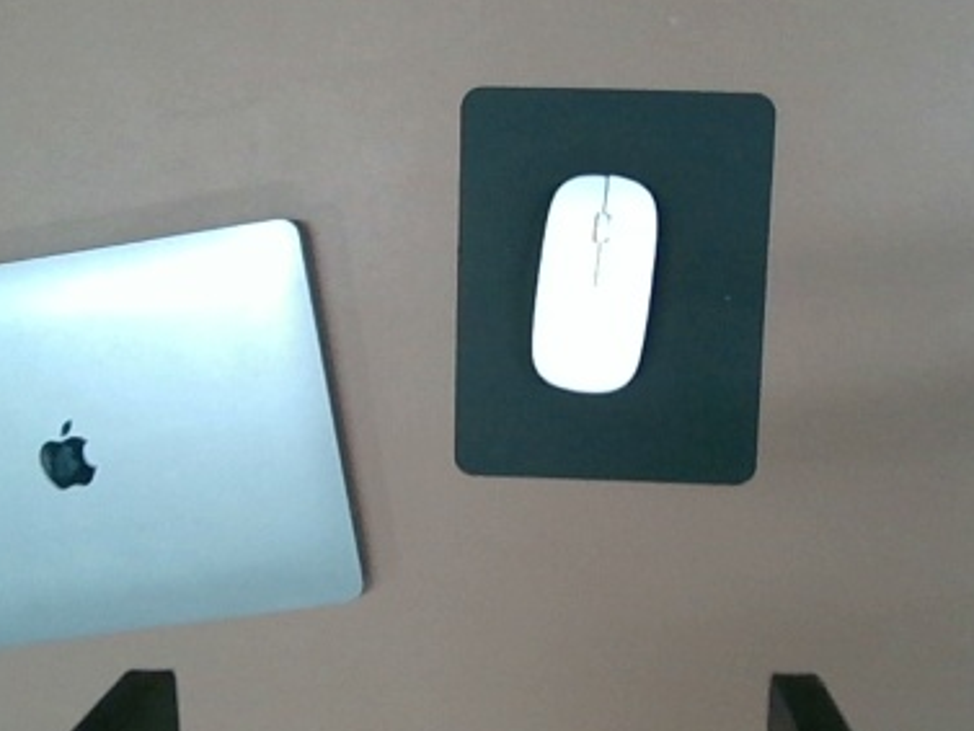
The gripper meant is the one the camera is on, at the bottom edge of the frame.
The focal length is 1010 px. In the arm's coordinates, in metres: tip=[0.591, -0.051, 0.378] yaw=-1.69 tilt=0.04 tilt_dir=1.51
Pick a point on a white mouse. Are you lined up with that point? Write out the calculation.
White mouse: at (592, 298)
Where the gripper would land: (542, 397)
Error right in the image ≈ 0.028 m
Error up in the image ≈ 0.056 m
Image right, in the arm's axes = (cos(yaw), sin(yaw)) = (cos(-1.69), sin(-1.69)) = (-0.119, -0.993)
Image up, in the arm's axes = (-sin(yaw), cos(yaw)) = (0.993, -0.119)
Move = error right · image right + error up · image up = 0.028 · (-0.119, -0.993) + 0.056 · (0.993, -0.119) = (0.052, -0.034) m
New position = tip + move = (0.591, -0.051) + (0.052, -0.034) = (0.643, -0.085) m
Length of the move = √(0.052² + (-0.034)²) = 0.062 m
Lined up (within 0.02 m)? 0.062 ≥ 0.02, so no
